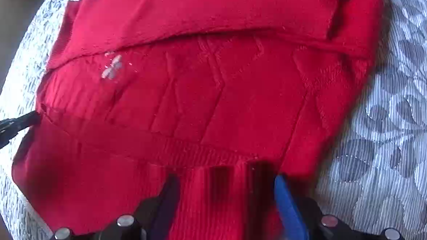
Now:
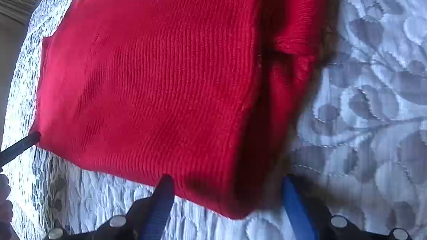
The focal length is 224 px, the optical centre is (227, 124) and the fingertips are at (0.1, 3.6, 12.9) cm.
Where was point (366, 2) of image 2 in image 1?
[411, 27]
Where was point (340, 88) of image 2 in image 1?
[389, 93]
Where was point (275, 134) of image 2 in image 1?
[331, 125]
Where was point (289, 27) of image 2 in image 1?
[352, 33]
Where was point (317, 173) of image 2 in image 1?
[367, 165]
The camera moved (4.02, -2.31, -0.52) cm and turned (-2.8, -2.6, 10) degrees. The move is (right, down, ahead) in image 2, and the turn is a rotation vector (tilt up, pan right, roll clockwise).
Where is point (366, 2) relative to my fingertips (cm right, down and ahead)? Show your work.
Match in image 1: (411, 27)
Lens distortion: too large to triangulate
Depth ≈ 11.0 cm
Right of the camera ≈ 9.1 cm
Down from the camera ≈ -8.0 cm
From the fingertips = (right, down, depth) − fingertips = (9.1, -8.0, 11.0) − (0.1, 3.6, 12.9) = (9.0, -11.6, -1.9) cm
Between the fingers? no
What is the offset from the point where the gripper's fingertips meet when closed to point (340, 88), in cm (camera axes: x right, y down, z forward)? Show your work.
Match in image 1: (389, 93)
Lens distortion: too large to triangulate
Depth ≈ 11.5 cm
Right of the camera ≈ 6.4 cm
Down from the camera ≈ -2.1 cm
From the fingertips = (right, down, depth) − fingertips = (6.4, -2.1, 11.5) − (0.1, 3.6, 12.9) = (6.3, -5.7, -1.4) cm
Between the fingers? no
